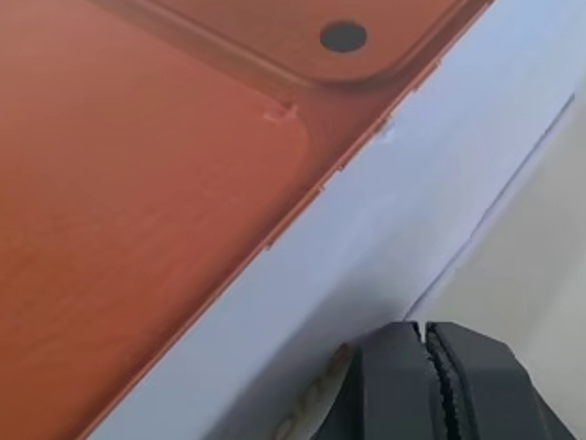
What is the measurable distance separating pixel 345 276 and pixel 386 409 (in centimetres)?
1.7

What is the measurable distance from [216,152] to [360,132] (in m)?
0.018

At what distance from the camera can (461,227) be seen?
11.2 cm

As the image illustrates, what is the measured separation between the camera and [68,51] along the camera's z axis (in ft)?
0.354

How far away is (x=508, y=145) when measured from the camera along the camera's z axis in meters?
0.110

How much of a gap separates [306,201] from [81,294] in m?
0.028

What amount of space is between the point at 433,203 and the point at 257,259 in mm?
25

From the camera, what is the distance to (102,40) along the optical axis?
108mm

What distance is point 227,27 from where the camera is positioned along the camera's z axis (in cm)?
10.7

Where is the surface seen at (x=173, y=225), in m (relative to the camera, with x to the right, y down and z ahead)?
(-0.014, 0.001, 0.089)

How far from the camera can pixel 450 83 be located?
0.315ft

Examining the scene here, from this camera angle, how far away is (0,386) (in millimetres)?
79

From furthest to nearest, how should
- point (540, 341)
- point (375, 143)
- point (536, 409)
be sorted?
point (540, 341) → point (375, 143) → point (536, 409)

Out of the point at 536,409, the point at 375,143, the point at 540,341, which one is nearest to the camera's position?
the point at 536,409

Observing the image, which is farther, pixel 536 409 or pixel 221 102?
pixel 221 102

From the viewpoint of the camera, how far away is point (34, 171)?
0.315 feet

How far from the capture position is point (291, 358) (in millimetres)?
82

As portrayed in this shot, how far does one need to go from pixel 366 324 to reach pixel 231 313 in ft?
0.072

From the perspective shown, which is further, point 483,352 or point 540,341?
point 540,341

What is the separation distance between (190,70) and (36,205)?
27 mm

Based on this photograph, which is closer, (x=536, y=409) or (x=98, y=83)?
(x=536, y=409)

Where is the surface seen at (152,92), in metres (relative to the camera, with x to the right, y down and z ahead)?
(-0.018, -0.017, 0.102)

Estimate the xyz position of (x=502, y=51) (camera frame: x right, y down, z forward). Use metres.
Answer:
(0.028, -0.022, 0.099)
